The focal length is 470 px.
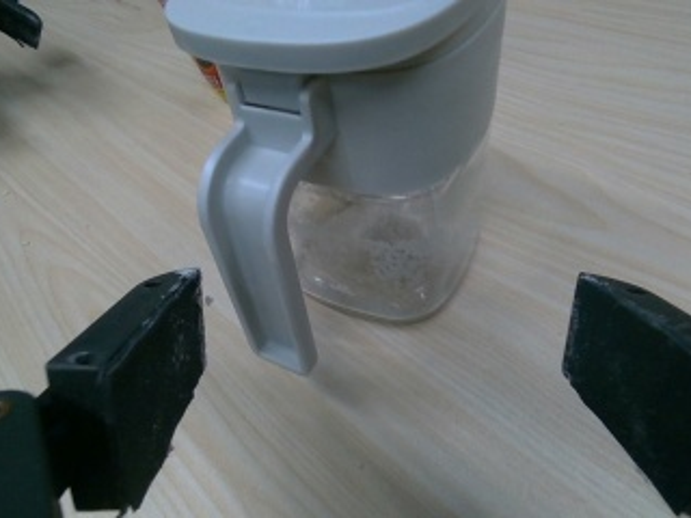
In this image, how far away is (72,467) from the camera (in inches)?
2.54

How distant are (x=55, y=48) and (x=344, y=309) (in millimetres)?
376

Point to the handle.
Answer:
[253, 260]

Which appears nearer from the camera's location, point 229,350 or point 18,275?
point 229,350

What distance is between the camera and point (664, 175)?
21.4 centimetres

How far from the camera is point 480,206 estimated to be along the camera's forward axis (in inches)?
8.48

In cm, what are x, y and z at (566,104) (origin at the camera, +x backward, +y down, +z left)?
(-25.6, -8.4, -12.0)

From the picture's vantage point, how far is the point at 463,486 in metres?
0.14

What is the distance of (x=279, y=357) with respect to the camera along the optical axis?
147 millimetres

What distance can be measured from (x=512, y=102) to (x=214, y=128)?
17.4cm

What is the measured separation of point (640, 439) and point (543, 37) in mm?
297

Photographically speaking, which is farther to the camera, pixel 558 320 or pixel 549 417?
pixel 558 320

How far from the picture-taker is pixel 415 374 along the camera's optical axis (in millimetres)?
167

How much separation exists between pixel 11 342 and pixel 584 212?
25.3cm

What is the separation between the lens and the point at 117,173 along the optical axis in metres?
0.27

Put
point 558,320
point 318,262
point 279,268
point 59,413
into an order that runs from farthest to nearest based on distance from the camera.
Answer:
point 318,262, point 558,320, point 279,268, point 59,413

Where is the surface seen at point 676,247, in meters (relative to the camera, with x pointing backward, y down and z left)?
(-0.189, -0.005, -0.132)

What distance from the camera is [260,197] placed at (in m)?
0.12
